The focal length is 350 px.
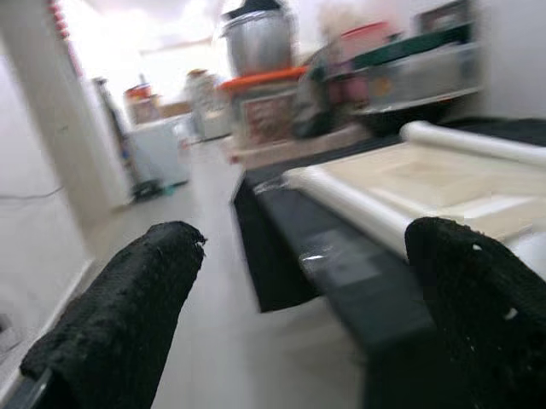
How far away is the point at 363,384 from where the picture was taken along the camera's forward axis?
1.029 feet

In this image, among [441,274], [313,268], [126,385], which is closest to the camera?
[126,385]

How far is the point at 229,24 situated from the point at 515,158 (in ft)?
3.94

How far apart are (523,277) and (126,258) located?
0.264 feet

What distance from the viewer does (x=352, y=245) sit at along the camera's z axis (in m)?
0.51

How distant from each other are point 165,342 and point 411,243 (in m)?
0.07

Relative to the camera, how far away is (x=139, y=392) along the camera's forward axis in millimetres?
66

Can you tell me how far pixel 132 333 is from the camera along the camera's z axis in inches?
2.47

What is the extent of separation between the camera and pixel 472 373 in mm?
72

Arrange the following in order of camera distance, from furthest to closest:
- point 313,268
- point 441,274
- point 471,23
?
point 471,23
point 313,268
point 441,274

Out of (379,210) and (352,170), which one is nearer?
(379,210)

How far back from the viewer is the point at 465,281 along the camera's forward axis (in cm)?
7.5

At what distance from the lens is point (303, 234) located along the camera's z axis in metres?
0.59

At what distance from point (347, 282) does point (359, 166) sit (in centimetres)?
43.2

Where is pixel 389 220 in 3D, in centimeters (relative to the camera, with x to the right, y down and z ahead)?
(16.0, 2.1, 49.0)

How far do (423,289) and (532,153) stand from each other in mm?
605

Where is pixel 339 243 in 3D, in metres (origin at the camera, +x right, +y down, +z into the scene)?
(0.096, 0.058, 0.532)

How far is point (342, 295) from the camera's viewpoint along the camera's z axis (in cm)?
41.2

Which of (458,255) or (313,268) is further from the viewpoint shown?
(313,268)

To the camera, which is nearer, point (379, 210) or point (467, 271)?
point (467, 271)

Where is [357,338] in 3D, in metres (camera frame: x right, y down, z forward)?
(0.080, 0.133, 0.346)

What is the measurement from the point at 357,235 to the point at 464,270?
477 mm

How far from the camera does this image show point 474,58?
43.80 inches
